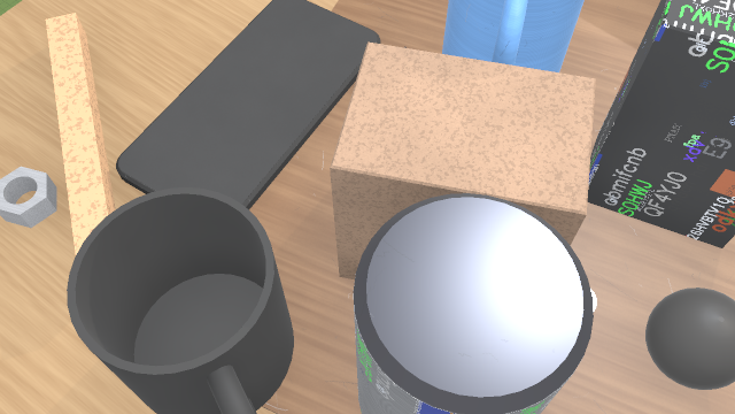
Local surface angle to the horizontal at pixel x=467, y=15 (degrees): 90°
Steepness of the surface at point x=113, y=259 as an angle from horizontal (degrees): 90°
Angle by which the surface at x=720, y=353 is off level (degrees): 37°
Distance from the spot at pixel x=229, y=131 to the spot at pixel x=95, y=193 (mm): 74 millimetres
